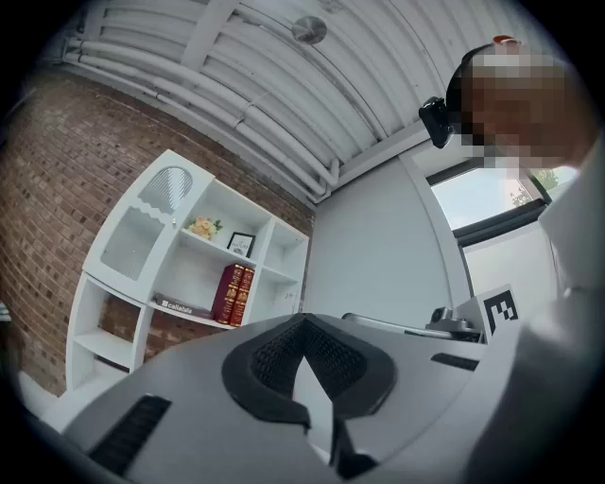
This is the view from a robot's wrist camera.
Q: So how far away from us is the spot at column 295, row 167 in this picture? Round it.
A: approximately 117 centimetres
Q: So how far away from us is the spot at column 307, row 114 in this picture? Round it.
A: approximately 106 centimetres
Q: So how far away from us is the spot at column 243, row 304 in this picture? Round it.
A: approximately 58 centimetres
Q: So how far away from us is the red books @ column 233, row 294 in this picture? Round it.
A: approximately 57 centimetres
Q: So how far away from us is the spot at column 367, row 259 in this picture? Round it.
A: approximately 97 centimetres
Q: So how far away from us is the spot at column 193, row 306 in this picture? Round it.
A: approximately 52 centimetres
